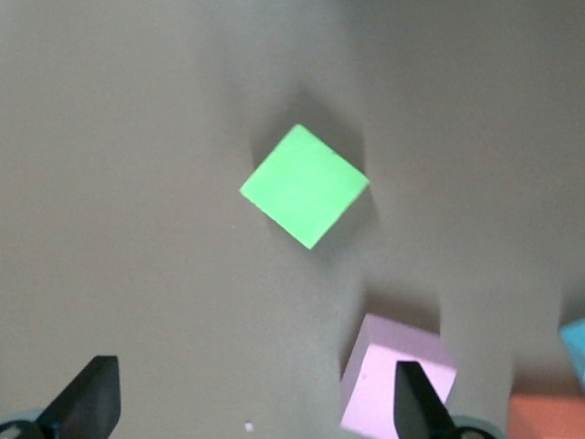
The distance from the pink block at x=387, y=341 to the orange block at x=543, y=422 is 5 inches.
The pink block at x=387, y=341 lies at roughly 13 inches from the camera.
